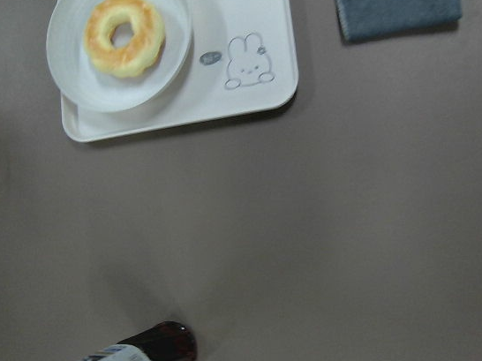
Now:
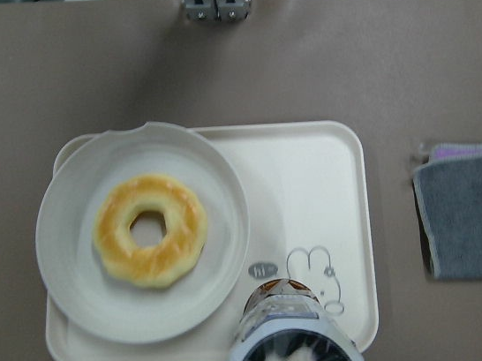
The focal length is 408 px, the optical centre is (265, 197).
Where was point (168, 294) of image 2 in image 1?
[142, 84]
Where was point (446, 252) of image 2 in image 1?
[353, 15]
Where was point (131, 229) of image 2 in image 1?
[111, 39]
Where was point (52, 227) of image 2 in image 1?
[58, 47]
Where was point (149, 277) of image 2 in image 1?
[122, 66]
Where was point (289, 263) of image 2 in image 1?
[230, 49]
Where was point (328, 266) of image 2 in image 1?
[261, 46]
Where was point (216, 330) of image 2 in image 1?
[179, 107]
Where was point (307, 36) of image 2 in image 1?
out of view
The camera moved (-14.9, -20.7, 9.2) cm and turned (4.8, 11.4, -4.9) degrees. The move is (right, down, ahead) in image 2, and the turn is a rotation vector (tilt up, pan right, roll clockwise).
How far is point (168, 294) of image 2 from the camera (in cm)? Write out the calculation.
Match in image 1: (142, 84)
Lens distortion: small
With the camera's turn undone = (142, 84) rotated by (-4.8, -11.4, 4.9) degrees = (60, 98)
Disparity in y = 98 - 294 = -196 px
Pixels from centre = 98 - 197 = -99 px
Depth = (focal length * move down - pixels from centre * move ahead) / disparity = (408 * (-20.7) - (-99) * 9.2) / (-196) = (-8445.6 - (-910.8)) / (-196) = -7534.8 / (-196) = 38.4 cm
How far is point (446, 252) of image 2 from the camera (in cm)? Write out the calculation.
Match in image 1: (353, 15)
Lens distortion: small
With the camera's turn undone = (353, 15) rotated by (-4.8, -11.4, 4.9) degrees = (282, 63)
Disparity in y = 63 - 252 = -189 px
Pixels from centre = 63 - 197 = -134 px
Depth = (focal length * move down - pixels from centre * move ahead) / disparity = (408 * (-20.7) - (-134) * 9.2) / (-189) = (-8445.6 - (-1232.8)) / (-189) = -7212.8 / (-189) = 38.2 cm
